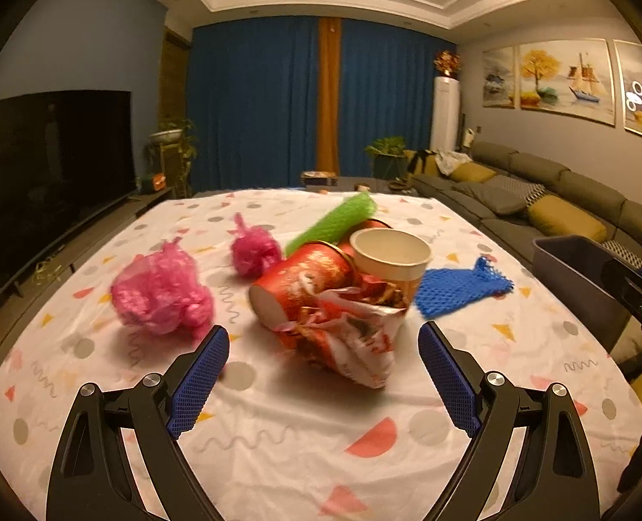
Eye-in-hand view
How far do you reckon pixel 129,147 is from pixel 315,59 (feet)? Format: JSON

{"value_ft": 7.9}

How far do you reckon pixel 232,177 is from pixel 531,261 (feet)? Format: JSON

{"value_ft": 10.6}

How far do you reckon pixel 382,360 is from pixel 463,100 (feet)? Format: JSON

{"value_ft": 12.6}

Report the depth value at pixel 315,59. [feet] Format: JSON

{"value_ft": 8.2}

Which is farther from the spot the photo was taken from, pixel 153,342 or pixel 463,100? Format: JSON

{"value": "pixel 463,100"}

